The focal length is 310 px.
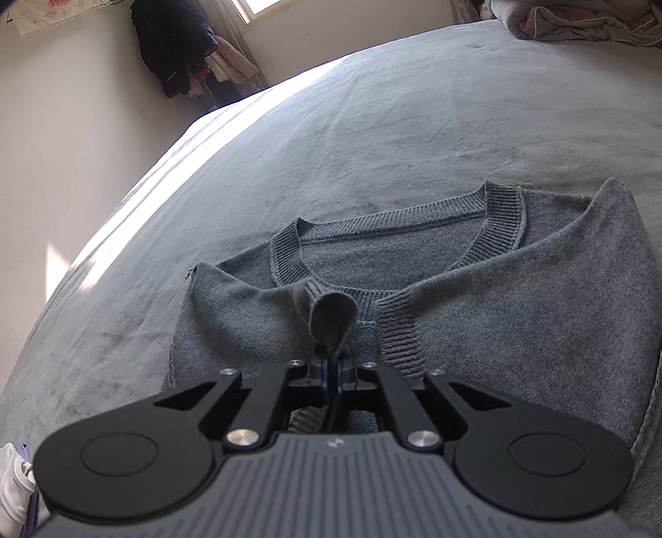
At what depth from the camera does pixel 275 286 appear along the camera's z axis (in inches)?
8.70

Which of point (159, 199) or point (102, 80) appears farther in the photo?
point (102, 80)

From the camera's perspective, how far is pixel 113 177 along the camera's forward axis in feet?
4.699

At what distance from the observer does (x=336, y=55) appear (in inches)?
68.93

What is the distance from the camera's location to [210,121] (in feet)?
3.618

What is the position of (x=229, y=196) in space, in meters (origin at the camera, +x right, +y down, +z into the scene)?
(-0.144, -0.108, 0.401)

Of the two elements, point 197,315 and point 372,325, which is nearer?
point 372,325

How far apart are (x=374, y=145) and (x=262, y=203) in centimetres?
14.1

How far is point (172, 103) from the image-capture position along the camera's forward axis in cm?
180.9

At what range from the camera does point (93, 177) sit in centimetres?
130.0

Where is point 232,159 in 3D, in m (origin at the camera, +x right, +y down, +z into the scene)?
(-0.193, -0.221, 0.538)

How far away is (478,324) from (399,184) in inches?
5.76

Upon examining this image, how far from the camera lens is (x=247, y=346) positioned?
0.555 ft

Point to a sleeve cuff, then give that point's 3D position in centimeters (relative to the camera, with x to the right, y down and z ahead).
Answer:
(333, 318), at (0.0, 1.8, 12.5)

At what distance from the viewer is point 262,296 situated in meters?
0.205

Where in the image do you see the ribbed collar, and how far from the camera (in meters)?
(501, 215), 0.172 meters

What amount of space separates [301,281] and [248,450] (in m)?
0.149

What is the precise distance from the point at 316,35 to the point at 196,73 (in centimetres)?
87.6

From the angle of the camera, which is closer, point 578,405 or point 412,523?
point 412,523
